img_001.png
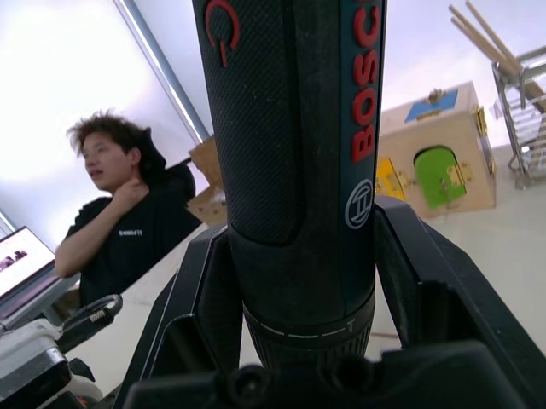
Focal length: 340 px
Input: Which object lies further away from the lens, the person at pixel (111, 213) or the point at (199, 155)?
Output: the person at pixel (111, 213)
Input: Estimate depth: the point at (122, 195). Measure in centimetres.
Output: 97.2 cm
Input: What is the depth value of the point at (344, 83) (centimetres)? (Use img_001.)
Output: 6.0 cm
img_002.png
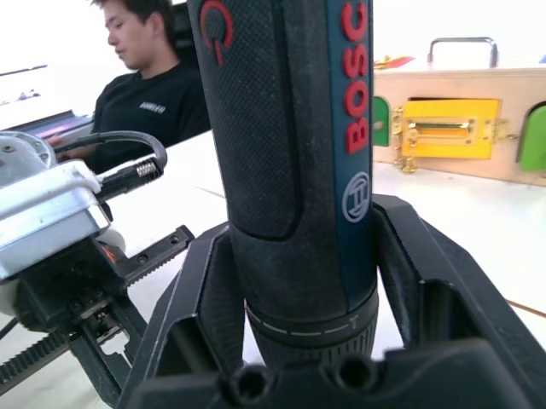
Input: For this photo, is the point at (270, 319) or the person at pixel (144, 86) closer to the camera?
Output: the point at (270, 319)
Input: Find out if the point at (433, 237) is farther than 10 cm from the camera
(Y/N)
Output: N
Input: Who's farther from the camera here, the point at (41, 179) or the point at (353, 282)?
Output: the point at (41, 179)
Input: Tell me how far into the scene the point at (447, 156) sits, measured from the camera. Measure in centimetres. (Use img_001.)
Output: 39.6 cm
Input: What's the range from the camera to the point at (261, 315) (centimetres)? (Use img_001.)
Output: 8.7 cm
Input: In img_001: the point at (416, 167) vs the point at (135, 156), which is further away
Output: the point at (135, 156)
